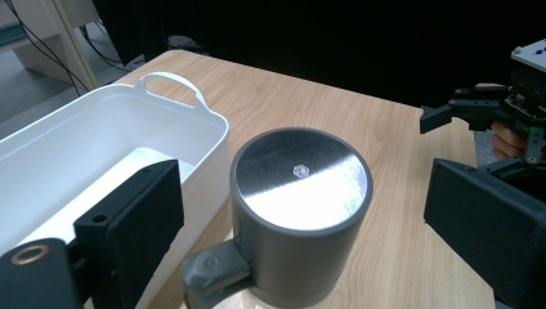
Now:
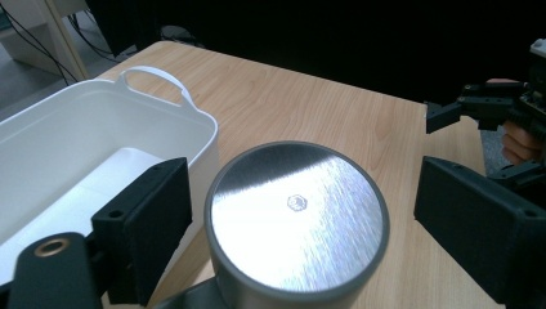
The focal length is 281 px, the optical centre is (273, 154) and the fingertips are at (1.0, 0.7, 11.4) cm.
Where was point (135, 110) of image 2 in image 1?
[152, 111]
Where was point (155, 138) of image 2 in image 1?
[168, 138]
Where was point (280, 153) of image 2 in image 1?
[288, 138]
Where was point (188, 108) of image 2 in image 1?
[201, 109]
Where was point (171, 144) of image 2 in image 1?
[183, 144]
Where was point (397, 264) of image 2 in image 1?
[393, 253]
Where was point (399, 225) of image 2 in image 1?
[395, 219]
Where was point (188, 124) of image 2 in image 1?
[200, 124]
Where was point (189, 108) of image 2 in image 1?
[203, 109]
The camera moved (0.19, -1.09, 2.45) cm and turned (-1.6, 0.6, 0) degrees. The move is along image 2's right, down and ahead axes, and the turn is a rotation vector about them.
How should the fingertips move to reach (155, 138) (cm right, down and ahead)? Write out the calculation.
Same point in image 1: (168, 138)
Lens distortion: small
Without the rotation = (168, 138) rotated by (1.6, -0.6, 0) degrees = (164, 130)
Disparity in x = 164 - 155 = 9 px, too small to triangulate
Depth by eye: about 31.6 cm
Right of the camera = (x - centre x) * depth / focal length = (155 - 273) * 31.6 / 281 = -13.3 cm
Down from the camera = (y - centre y) * depth / focal length = (138 - 154) * 31.6 / 281 = -1.8 cm
Offset = (right, down, depth) - fingertips = (-13.3, -1.8, 31.6) - (1.0, 0.7, 11.4) = (-14.3, -2.5, 20.2) cm
Between the fingers? no
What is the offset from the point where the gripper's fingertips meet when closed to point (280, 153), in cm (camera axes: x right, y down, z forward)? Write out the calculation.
Same point in image 1: (288, 138)
Lens distortion: small
Without the rotation = (288, 138) rotated by (1.6, -0.6, 0) degrees = (285, 130)
Disparity in y = 130 - 153 = -23 px
Pixels from centre = 130 - 154 = -24 px
Depth = (focal length * move down - pixels from centre * move ahead) / disparity = (281 * (-1.09) - (-24) * 2.45) / (-23) = (-306.29 - (-58.8)) / (-23) = -247.49 / (-23) = 10.8 cm
Right of the camera = (x - centre x) * depth / focal length = (280 - 273) * 10.8 / 281 = 0.3 cm
Down from the camera = (y - centre y) * depth / focal length = (153 - 154) * 10.8 / 281 = 0.0 cm
Offset = (right, down, depth) - fingertips = (0.3, 0.0, 10.8) - (1.0, 0.7, 11.4) = (-0.7, -0.7, -0.6) cm
Between the fingers? yes
